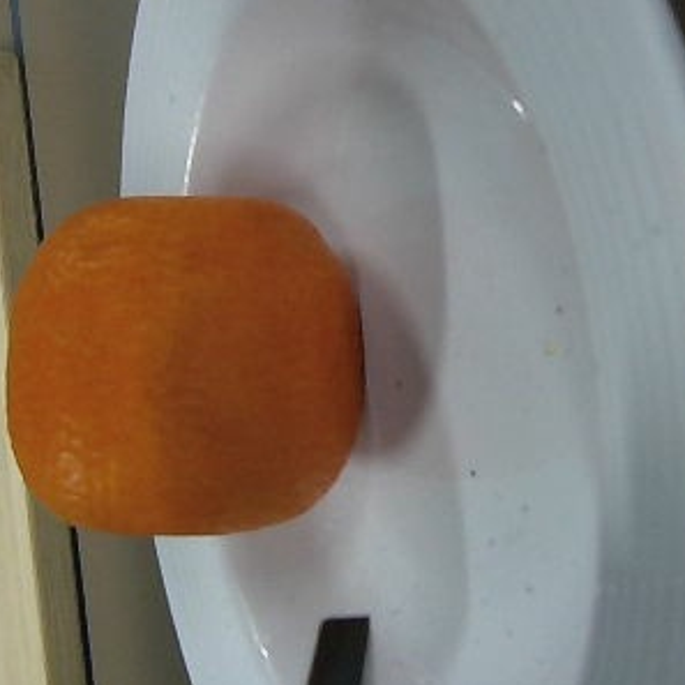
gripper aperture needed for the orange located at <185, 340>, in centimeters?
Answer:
Probably around 6.6cm.
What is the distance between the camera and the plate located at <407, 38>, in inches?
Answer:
The camera is 7.4in from the plate located at <407, 38>.
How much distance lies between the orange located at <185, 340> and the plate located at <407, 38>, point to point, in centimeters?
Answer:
I get 6.6cm.
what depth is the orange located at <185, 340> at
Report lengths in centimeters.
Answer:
Roughly 18.5cm.
